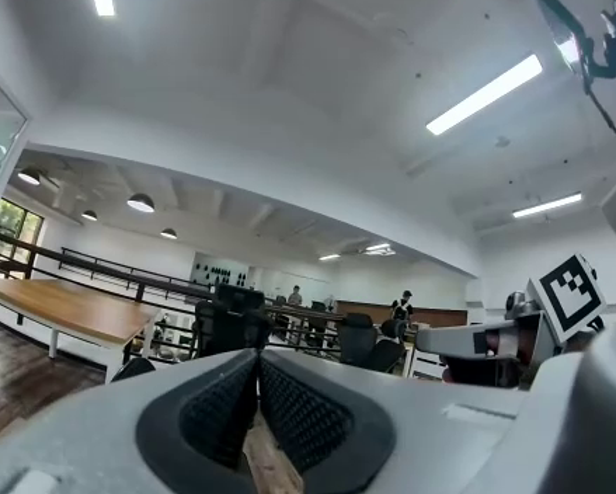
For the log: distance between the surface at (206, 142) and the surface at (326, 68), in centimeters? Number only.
180.3

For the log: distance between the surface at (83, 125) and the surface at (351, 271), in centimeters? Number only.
674.3

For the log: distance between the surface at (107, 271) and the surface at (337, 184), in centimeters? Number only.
295.9

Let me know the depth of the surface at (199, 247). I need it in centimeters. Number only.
493.7

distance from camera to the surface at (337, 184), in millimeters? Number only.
2885

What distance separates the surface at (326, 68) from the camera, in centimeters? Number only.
229.5

